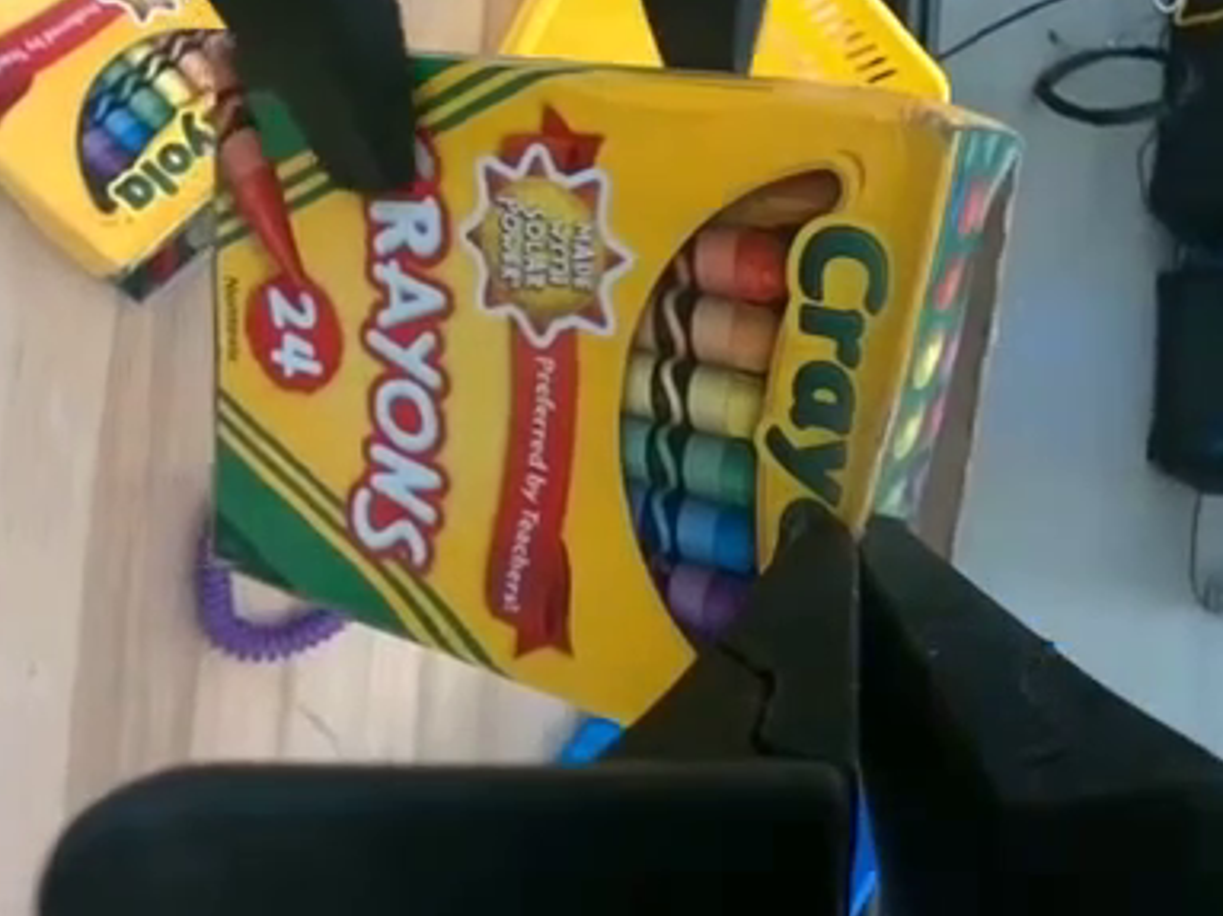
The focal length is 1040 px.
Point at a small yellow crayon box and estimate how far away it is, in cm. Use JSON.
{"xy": [605, 346], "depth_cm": 11.0}
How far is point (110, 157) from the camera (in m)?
0.232
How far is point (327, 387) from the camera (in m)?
0.125
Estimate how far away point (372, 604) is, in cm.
12.9
